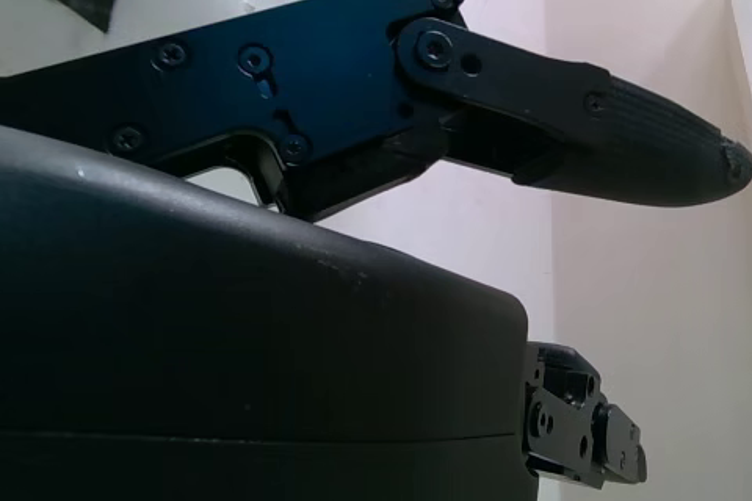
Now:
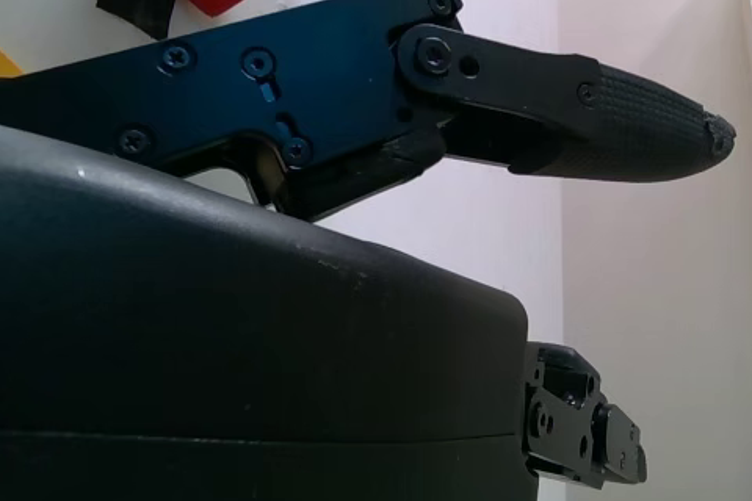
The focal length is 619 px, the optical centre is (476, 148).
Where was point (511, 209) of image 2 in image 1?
[498, 243]
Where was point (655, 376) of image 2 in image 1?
[652, 425]
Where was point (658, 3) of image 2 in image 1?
[645, 38]
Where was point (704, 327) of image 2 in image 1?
[702, 372]
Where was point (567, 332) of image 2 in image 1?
hidden
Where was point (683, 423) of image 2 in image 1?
[683, 477]
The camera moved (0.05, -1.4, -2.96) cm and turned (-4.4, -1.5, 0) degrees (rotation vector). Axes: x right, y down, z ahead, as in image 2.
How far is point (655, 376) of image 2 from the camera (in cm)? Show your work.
In image 1: (652, 425)
Lens distortion: small
With the camera's turn undone = (652, 425) rotated by (4.4, 1.5, 0) degrees = (664, 372)
Parallax in x = 664 - 655 = 9 px, too small to triangulate
Depth by eye ≈ 68.6 cm
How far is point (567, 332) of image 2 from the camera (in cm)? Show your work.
In image 1: hidden, so can't triangulate
Depth by eye ≈ 71.3 cm
